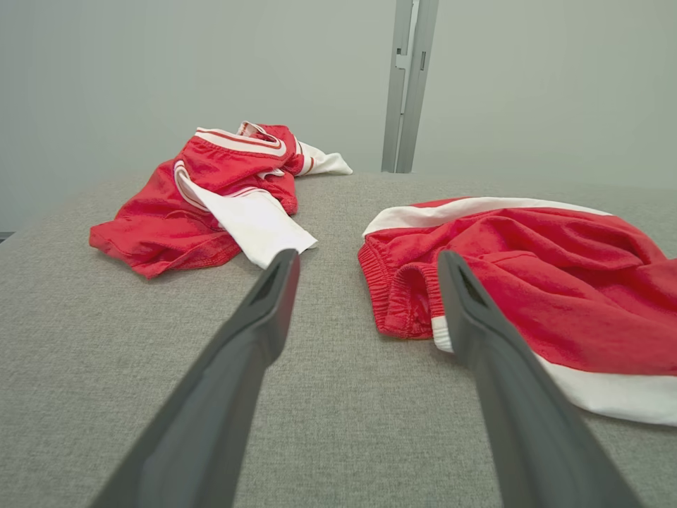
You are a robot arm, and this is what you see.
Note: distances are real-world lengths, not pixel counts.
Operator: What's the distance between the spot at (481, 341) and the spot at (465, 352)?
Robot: Somewhere around 0.8 centimeters.
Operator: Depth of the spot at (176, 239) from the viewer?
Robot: I'd estimate 28.7 centimeters.
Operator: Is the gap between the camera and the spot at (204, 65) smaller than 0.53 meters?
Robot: no
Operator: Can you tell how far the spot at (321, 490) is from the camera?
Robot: About 17.1 centimeters.
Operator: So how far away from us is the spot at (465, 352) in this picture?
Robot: 8.1 centimeters from the camera.
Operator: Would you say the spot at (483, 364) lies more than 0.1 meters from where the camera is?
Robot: no
